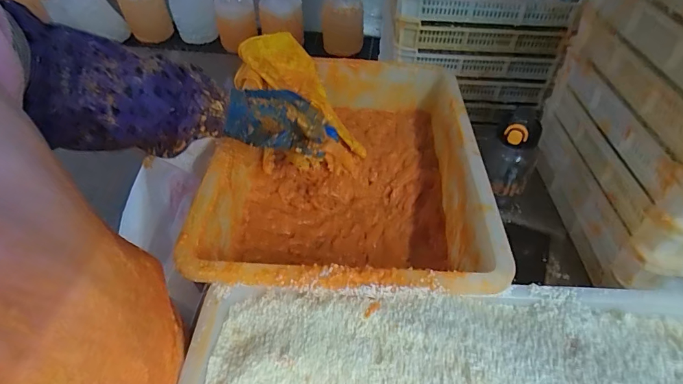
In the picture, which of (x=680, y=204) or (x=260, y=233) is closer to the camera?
(x=680, y=204)

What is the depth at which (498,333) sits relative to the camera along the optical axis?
0.418 metres

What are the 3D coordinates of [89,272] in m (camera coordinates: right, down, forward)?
(-0.161, 0.052, 0.262)

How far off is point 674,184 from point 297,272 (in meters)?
0.478

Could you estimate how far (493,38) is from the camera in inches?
39.89

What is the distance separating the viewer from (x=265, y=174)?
0.745 meters

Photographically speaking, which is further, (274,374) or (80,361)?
(274,374)

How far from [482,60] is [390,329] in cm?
85.9

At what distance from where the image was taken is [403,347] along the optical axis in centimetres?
40.9

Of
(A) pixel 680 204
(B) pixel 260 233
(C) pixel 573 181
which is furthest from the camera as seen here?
(C) pixel 573 181

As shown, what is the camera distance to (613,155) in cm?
63.8

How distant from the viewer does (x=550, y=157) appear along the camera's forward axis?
82.1 centimetres

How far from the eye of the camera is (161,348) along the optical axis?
325 millimetres

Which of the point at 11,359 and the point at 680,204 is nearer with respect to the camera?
the point at 11,359

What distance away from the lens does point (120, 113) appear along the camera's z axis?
1.496 ft

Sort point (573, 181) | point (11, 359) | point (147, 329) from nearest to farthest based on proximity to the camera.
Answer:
point (11, 359)
point (147, 329)
point (573, 181)

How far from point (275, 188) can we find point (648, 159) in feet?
1.878

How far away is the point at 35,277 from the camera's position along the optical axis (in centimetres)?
22.2

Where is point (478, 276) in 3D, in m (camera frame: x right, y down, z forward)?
(0.154, 0.095, 0.455)

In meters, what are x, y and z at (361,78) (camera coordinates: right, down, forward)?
(0.046, -0.259, 0.918)

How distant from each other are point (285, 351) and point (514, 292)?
10.69 inches

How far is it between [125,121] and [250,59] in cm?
42.6

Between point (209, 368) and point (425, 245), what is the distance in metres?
0.409
